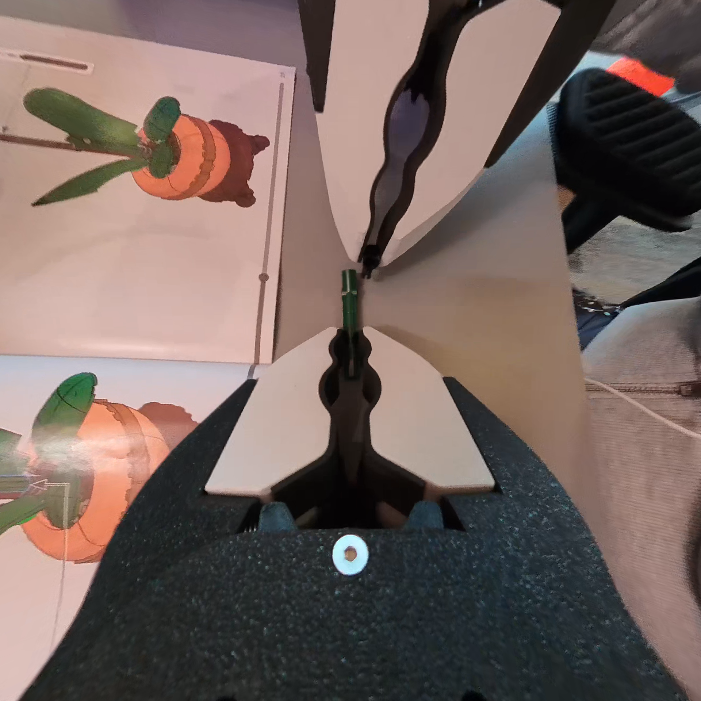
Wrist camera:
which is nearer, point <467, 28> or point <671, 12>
Point <467, 28>
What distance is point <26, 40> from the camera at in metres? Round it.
Around 0.17 m
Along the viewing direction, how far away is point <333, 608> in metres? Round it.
Around 0.04 m
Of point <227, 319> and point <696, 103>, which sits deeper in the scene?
Point <696, 103>
